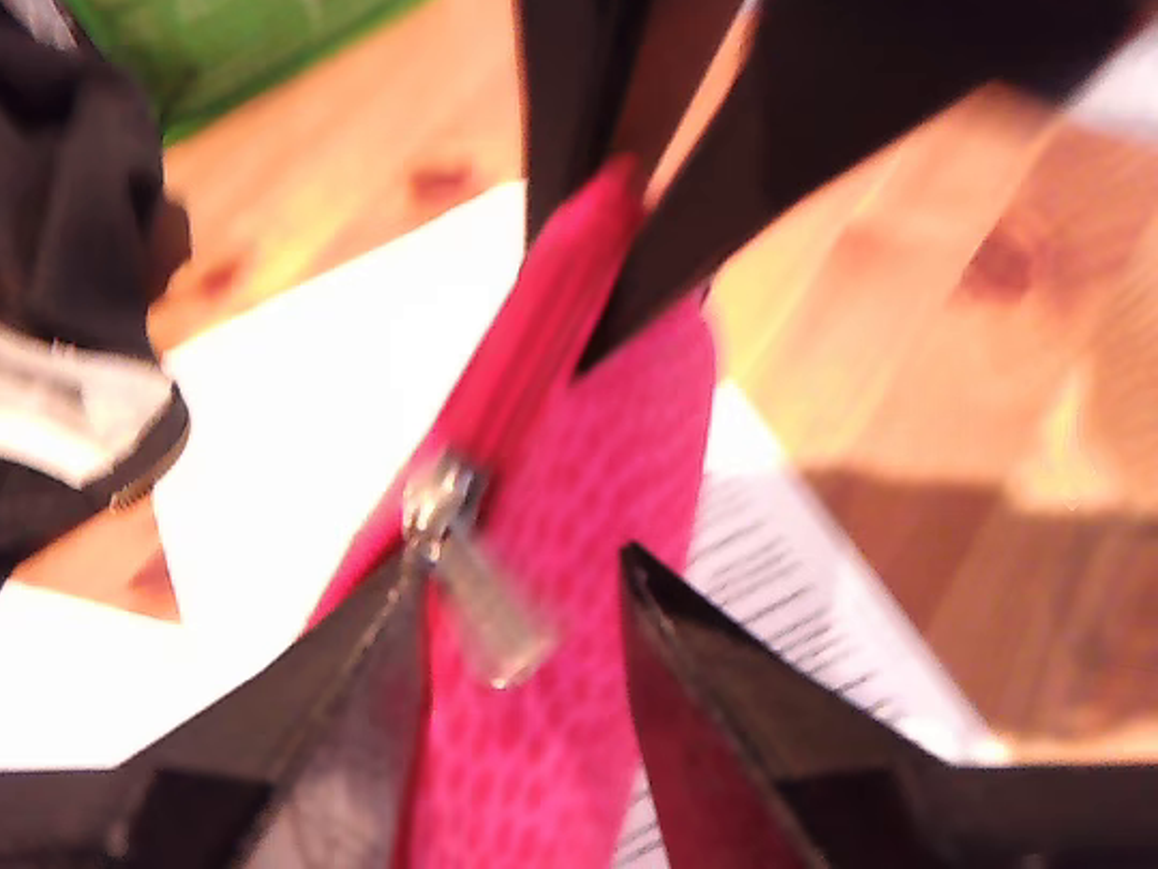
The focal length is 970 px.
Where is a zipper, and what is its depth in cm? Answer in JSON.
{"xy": [507, 638], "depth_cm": 13.0}
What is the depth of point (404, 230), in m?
0.43
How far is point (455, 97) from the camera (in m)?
0.47
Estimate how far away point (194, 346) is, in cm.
41.2
